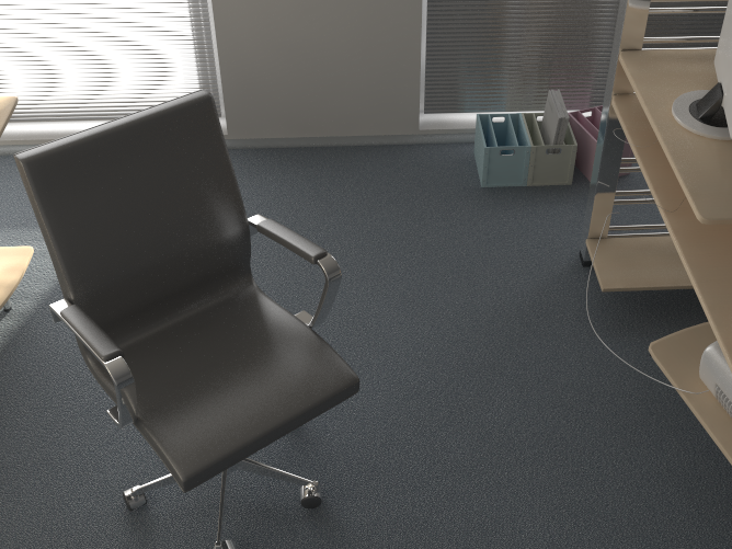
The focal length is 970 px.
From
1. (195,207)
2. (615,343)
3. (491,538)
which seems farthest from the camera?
(615,343)

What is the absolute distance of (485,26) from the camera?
12.6 ft

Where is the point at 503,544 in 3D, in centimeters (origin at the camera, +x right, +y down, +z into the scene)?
(37, 73, 266)

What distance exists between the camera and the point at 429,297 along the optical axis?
3.39 m

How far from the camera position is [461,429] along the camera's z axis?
2955 millimetres

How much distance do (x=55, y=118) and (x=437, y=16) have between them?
1.63 m

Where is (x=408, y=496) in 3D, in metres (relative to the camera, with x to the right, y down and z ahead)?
(0.12, 0.63, 2.78)

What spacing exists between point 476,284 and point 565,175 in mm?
722

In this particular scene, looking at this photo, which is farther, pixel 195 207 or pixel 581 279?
pixel 581 279

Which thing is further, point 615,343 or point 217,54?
point 217,54

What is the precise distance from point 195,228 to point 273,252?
1.10 metres

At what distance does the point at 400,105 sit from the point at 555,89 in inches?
26.3

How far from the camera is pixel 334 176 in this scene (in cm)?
393

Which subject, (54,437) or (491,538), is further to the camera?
(54,437)

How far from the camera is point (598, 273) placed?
3.26 metres

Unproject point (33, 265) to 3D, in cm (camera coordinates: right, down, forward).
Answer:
(-118, -3, 355)

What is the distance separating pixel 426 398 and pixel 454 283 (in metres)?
0.54

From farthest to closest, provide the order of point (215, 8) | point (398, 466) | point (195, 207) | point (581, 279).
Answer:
1. point (215, 8)
2. point (581, 279)
3. point (398, 466)
4. point (195, 207)

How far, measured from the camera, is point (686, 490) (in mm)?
2770

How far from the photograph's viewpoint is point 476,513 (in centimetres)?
273

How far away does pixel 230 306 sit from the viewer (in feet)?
8.71

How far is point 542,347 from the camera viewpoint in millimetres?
3200

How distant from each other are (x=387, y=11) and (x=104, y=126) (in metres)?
1.70
